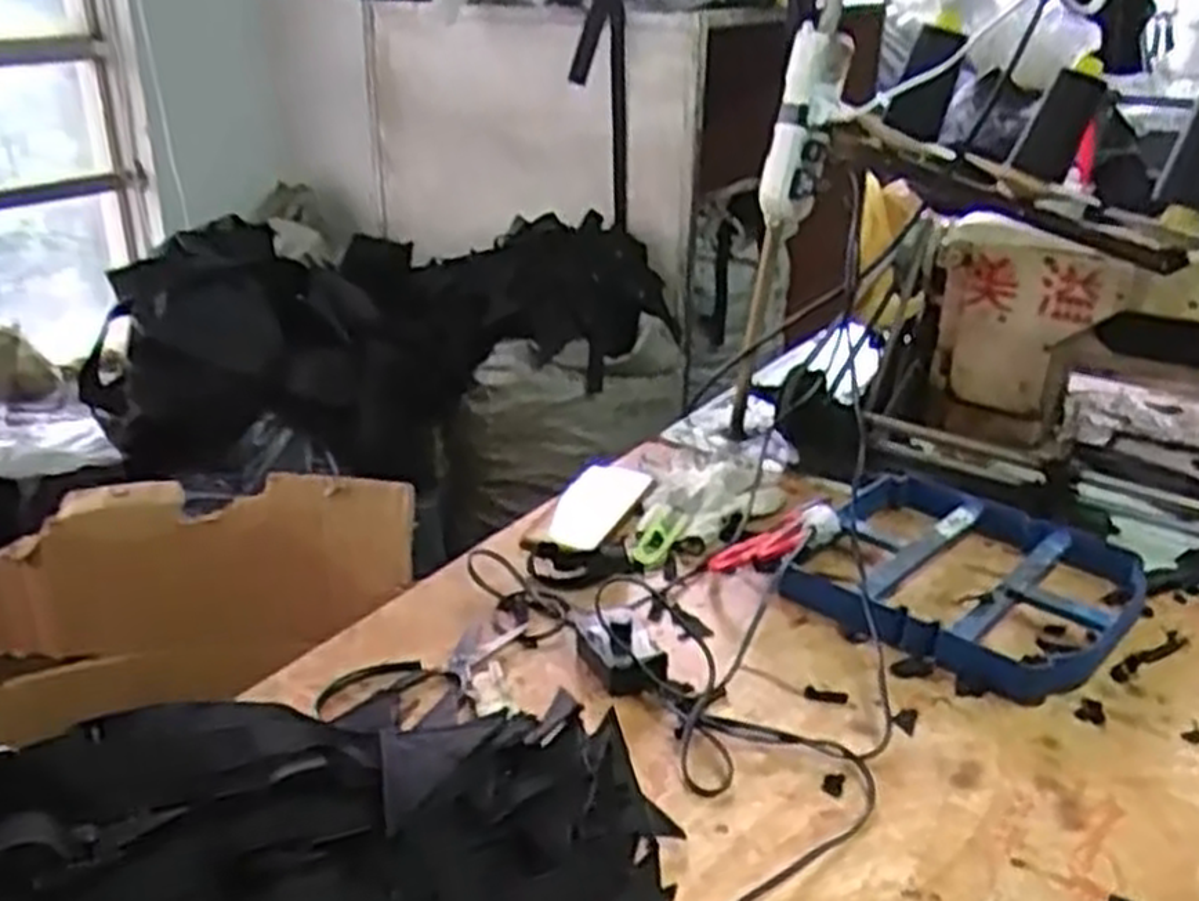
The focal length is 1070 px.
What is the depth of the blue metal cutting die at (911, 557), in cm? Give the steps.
Endpoints: (793, 564), (1098, 667)
True span ~ 26.7 cm
Span in pixels = sqrt((1098 - 793)**2 + (667 - 564)**2) = 322 px
Distance = focal length * true span / span in pixels = 1070 * 26.7 / 322 = 88.7 cm
